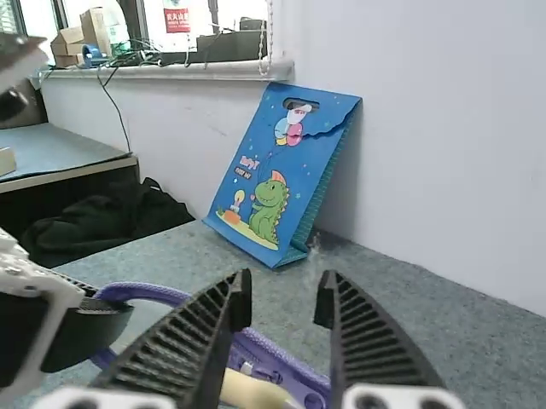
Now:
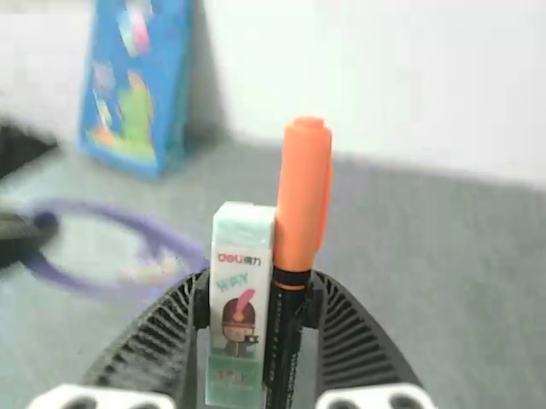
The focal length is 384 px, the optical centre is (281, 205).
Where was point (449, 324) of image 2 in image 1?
out of view
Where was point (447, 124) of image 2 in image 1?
out of view
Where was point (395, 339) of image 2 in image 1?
out of view
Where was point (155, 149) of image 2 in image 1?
[279, 244]
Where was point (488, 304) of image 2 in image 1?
out of view
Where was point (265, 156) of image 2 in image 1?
[394, 279]
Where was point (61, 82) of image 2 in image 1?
[207, 165]
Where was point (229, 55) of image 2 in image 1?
[375, 168]
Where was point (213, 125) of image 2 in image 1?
[340, 233]
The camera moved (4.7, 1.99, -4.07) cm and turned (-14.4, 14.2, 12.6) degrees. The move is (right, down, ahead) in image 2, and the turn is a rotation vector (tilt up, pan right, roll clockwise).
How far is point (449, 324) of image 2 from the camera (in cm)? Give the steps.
In image 1: out of view, so can't triangulate
Depth by eye: about 32.7 cm
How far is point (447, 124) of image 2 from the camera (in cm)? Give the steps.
In image 1: out of view, so can't triangulate
Depth by eye: about 46.3 cm
